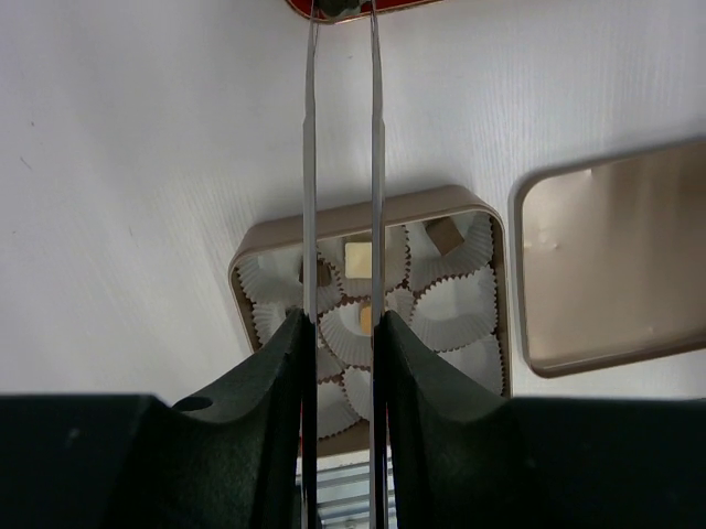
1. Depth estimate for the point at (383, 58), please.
around 28.6 cm
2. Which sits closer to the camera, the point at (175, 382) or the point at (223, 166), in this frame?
the point at (223, 166)
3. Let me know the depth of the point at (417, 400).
around 7.5 cm
